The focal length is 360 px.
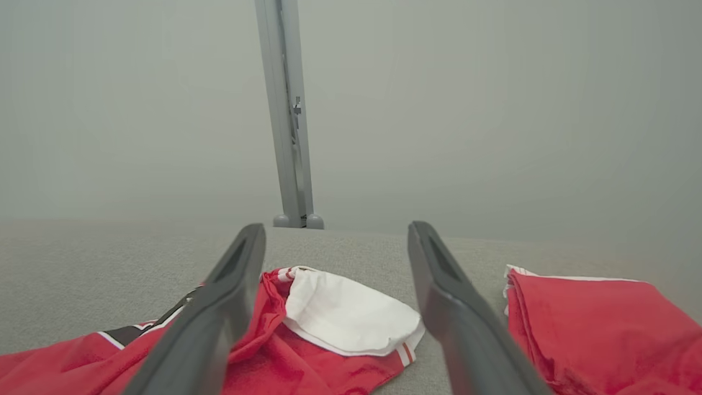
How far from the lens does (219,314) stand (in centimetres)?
7.3

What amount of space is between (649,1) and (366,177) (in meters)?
0.53

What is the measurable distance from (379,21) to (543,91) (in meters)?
0.30

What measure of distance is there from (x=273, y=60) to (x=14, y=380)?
23.36 inches

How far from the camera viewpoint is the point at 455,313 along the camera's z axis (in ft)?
0.25

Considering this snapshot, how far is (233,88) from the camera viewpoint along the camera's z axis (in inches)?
27.65

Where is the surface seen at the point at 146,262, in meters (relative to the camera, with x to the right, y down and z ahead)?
(-0.247, 0.078, 0.414)

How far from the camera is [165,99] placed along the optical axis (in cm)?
73.6

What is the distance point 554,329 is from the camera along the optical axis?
25.0cm

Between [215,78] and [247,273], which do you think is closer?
[247,273]

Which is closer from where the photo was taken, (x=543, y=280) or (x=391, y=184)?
(x=543, y=280)

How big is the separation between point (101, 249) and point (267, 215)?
39.3cm

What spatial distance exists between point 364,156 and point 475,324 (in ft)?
2.17

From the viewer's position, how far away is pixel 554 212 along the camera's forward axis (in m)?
0.70

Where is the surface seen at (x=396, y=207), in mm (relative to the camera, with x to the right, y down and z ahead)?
(93, 22, 762)

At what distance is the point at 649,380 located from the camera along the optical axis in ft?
0.73

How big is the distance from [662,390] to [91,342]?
14.52 inches

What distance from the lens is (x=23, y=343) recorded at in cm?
29.7

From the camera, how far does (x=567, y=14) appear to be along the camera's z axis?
1.871 feet

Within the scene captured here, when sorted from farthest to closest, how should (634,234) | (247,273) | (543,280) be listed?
(634,234), (543,280), (247,273)

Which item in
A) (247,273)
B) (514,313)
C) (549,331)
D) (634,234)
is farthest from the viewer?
(634,234)

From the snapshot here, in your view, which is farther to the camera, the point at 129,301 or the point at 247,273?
the point at 129,301

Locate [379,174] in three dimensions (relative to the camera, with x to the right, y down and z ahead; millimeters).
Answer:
(57, -46, 736)
